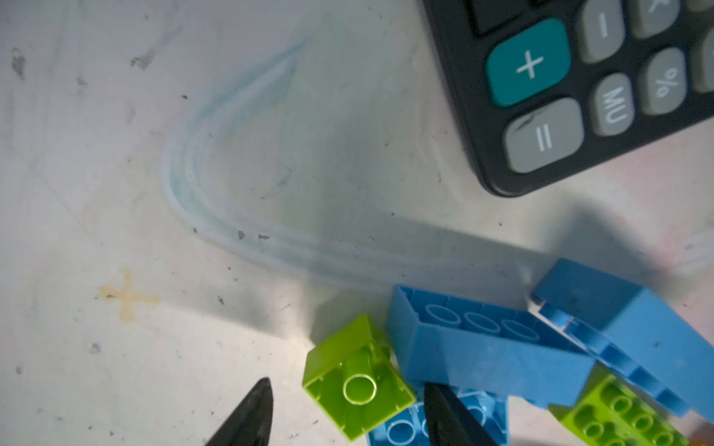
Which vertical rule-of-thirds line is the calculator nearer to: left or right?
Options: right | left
right
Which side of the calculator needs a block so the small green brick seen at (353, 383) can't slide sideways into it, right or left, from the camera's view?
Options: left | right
left
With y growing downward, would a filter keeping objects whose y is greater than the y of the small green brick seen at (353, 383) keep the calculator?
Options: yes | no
no
